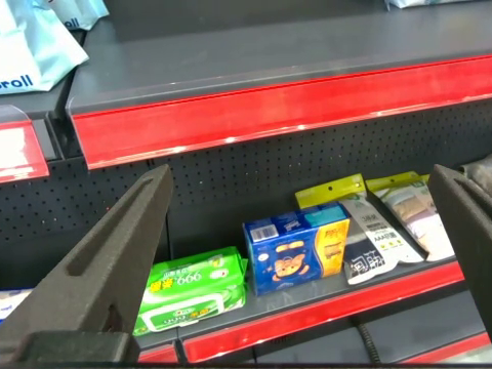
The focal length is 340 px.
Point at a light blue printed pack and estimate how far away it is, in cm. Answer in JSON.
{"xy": [16, 50], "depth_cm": 23.7}
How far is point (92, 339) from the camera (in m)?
0.066
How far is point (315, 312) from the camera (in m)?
0.583
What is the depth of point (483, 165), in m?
0.771
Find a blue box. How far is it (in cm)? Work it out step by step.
Location: (294, 240)
Edge pixels: (250, 259), (345, 236)
Size in pixels = √((345 - 250)² + (259 - 236)²) = 98 px
Real size ≈ 15.7 cm
Depth = focal length · real size / size in pixels = 340 · 15.7 / 98 = 54.5 cm
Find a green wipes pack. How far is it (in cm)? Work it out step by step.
Location: (194, 287)
Edge pixels: (181, 259), (195, 321)
Size in pixels = √((195 - 181)² + (321 - 259)²) = 64 px
Real size ≈ 9.8 cm
Depth = focal length · real size / size in pixels = 340 · 9.8 / 64 = 52.1 cm
